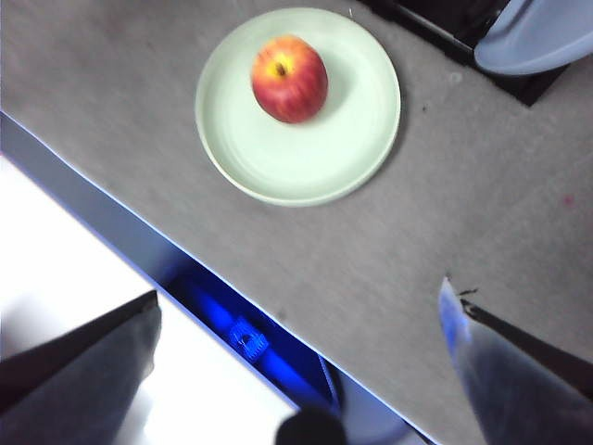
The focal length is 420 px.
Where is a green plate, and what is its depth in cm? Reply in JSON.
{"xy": [309, 162], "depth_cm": 41.9}
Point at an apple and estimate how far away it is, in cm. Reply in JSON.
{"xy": [289, 76], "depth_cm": 36.6}
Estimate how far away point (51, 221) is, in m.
0.43
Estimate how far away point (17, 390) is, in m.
0.07
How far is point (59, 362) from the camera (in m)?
0.08
